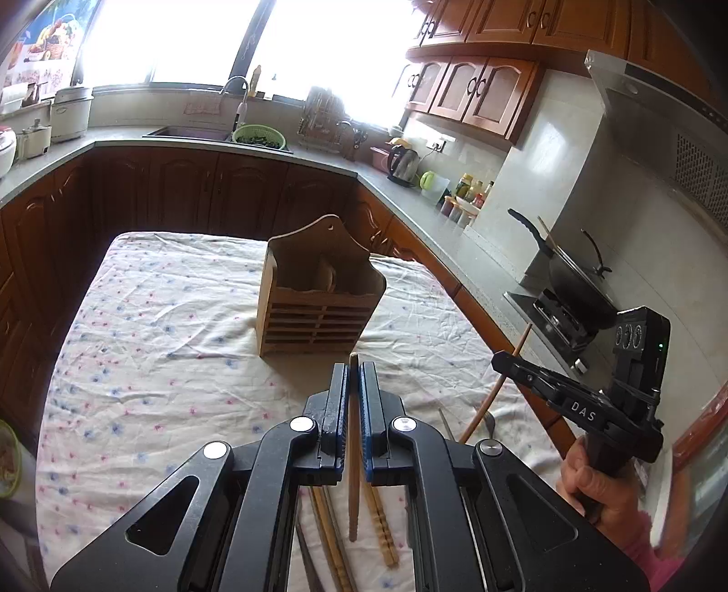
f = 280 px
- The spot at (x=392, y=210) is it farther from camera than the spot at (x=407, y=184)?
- No
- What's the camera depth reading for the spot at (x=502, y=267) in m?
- Approximately 0.955 m.
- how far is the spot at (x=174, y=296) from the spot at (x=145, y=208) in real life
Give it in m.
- I'd say 1.161 m.
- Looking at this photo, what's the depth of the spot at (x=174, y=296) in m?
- That's 0.382 m.
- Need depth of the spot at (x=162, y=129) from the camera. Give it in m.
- Its depth is about 1.130 m.
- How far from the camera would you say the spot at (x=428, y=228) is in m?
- Somewhere near 0.963 m.
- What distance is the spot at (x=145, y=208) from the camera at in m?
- The spot at (x=145, y=208) sits about 1.112 m away.
